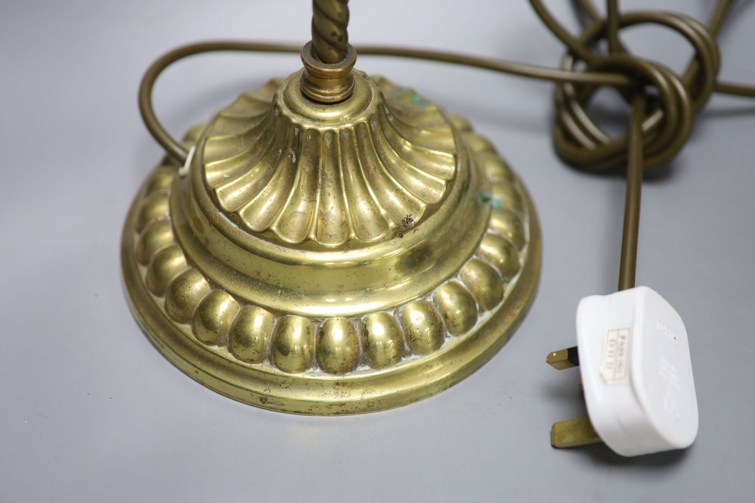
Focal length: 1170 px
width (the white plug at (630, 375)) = 0.048 meters
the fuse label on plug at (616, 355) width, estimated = 0.008 meters
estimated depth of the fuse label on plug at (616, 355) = 0.341 meters
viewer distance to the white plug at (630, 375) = 0.334 meters
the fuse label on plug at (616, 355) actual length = 0.017 meters
